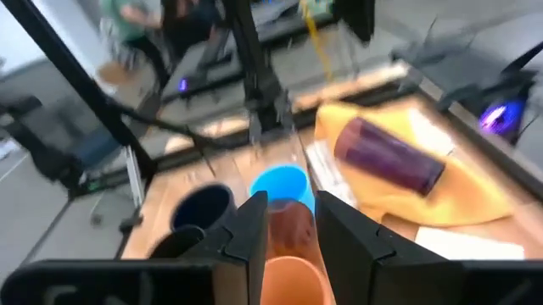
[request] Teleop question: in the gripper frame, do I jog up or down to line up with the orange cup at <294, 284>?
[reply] Down
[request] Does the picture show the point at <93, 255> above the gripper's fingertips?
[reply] No
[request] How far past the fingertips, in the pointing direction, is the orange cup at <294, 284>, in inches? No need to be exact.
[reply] 4in
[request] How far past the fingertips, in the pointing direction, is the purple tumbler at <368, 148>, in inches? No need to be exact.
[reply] 13in
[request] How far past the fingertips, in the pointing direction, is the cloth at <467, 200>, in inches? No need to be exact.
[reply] 10in
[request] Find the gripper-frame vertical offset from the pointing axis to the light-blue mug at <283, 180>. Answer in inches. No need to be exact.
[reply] Down 5in
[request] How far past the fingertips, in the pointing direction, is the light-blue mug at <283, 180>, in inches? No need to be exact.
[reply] 11in
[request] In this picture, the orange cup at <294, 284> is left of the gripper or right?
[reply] Right
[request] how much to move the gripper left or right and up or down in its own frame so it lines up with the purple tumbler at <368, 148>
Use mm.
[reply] Right 157mm, down 97mm
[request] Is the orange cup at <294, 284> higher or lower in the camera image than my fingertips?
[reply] Lower
